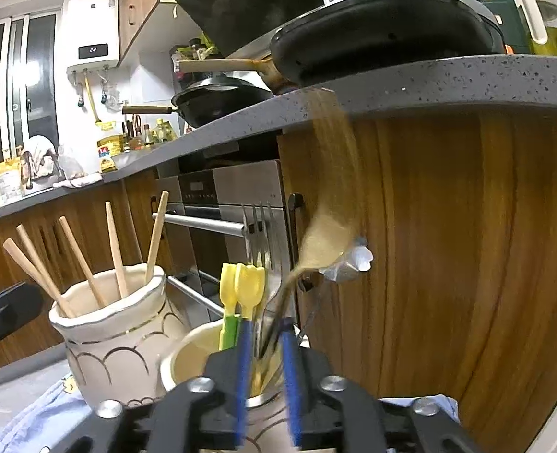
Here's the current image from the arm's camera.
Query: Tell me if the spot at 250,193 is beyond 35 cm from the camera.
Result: Yep.
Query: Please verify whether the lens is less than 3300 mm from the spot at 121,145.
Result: Yep.
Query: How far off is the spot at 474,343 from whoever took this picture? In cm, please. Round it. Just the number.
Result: 26
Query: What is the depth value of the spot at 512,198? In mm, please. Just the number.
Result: 208
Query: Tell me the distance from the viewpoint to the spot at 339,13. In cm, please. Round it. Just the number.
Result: 23
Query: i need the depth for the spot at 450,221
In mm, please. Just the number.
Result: 266
